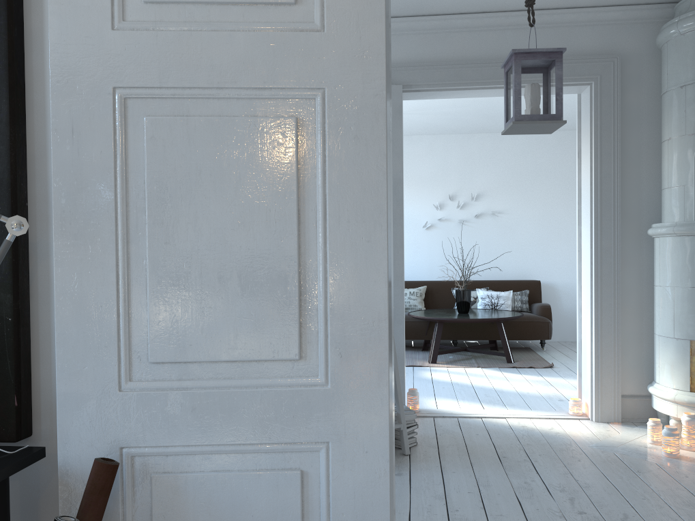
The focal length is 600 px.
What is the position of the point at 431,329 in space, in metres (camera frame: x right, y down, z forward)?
(1.01, 0.83, 7.27)

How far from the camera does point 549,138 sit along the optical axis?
8.08 m

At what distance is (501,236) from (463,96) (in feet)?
13.2

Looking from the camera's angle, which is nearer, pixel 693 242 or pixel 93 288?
pixel 93 288

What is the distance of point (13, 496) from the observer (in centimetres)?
140

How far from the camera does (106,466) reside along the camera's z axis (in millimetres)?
1137

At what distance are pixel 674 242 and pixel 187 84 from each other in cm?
342

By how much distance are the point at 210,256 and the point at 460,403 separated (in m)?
3.86

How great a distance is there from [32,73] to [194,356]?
76 cm

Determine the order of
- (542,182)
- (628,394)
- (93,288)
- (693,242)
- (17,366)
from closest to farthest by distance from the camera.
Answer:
(93,288) → (17,366) → (693,242) → (628,394) → (542,182)

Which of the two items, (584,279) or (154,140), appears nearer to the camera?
(154,140)

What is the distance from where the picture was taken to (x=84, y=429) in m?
1.20

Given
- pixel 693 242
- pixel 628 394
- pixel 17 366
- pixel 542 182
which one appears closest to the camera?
pixel 17 366

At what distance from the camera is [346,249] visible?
1.23 m

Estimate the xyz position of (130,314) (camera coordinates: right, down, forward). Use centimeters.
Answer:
(-44, 11, 121)

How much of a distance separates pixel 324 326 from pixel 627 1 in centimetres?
383

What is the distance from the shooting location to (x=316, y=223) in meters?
1.23

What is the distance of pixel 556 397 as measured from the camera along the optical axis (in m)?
4.86

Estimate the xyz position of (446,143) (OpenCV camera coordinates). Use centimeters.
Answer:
(134, -158, 822)

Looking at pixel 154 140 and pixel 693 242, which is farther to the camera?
pixel 693 242

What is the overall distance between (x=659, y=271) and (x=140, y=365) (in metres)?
3.58

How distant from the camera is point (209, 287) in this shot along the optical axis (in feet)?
3.98

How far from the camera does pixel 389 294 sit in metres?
1.34
